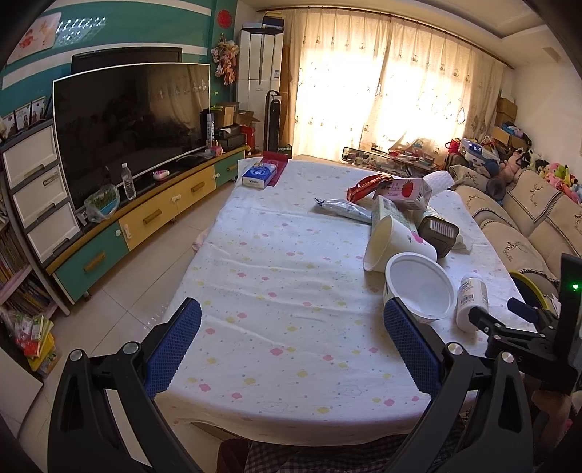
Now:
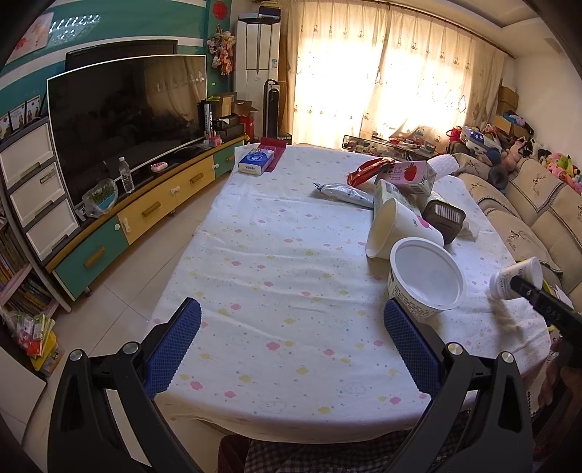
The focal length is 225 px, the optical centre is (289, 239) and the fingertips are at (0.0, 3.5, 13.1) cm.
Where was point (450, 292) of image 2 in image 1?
[441, 303]
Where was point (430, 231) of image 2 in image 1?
[424, 246]
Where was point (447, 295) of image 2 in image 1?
[439, 306]
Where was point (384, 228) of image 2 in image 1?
[381, 243]
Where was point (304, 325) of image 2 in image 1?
[305, 332]
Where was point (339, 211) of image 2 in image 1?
[339, 226]
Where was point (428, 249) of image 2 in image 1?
[421, 263]
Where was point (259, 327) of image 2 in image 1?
[264, 334]
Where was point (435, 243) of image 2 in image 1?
[429, 258]
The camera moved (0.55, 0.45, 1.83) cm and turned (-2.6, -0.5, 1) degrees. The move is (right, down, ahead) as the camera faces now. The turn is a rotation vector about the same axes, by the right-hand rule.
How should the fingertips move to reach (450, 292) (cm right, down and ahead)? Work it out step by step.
Same point in image 1: (441, 303)
Lens distortion: too large to triangulate
Depth by eye ≈ 19.1 cm
Right of the camera ≈ 17.4 cm
Down from the camera ≈ 5.7 cm
Offset = (right, down, depth) − fingertips = (17.4, 5.7, 19.1) − (0.0, 3.5, 13.1) = (17.4, 2.2, 6.0) cm
Between the fingers? no
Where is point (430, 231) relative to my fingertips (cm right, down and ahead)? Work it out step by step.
Same point in image 1: (424, 246)
Lens distortion: too large to triangulate
Depth by eye ≈ 23.2 cm
Right of the camera ≈ 17.1 cm
Down from the camera ≈ -0.9 cm
Offset = (right, down, depth) − fingertips = (17.1, -0.9, 23.2) − (0.0, 3.5, 13.1) = (17.1, -4.4, 10.1) cm
Between the fingers? no
